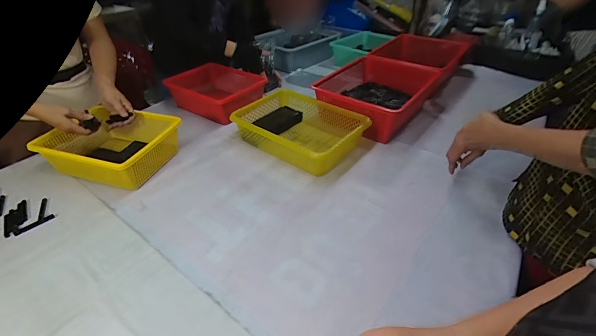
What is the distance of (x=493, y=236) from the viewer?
2.129ft

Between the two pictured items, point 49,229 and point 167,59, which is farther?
point 167,59

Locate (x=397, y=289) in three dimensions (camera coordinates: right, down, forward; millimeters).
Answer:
(180, 220, 555)

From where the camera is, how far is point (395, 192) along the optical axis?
0.770 meters

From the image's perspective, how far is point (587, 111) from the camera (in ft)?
1.732

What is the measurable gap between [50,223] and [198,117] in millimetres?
546

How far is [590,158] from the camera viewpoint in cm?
43.6

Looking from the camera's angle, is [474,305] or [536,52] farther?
[536,52]

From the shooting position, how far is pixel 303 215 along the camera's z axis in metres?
0.697

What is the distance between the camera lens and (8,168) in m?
0.888

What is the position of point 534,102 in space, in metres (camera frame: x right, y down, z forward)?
(0.495, -0.136, 0.646)

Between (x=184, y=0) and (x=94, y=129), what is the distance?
0.524 m

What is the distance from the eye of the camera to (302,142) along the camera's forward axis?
3.132 ft

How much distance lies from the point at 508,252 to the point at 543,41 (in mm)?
1819

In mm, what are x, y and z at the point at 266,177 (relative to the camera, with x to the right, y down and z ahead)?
(-81, 26, 800)

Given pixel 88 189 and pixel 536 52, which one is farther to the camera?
pixel 536 52

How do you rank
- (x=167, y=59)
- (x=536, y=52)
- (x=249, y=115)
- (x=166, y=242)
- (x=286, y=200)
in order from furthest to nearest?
(x=536, y=52)
(x=167, y=59)
(x=249, y=115)
(x=286, y=200)
(x=166, y=242)

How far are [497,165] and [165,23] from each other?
115.4 cm

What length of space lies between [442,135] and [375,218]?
1.546 feet

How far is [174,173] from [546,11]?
2460mm

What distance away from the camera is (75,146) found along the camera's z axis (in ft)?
2.943

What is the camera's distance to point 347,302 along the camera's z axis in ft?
1.757

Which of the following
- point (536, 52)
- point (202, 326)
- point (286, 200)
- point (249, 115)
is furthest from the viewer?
point (536, 52)
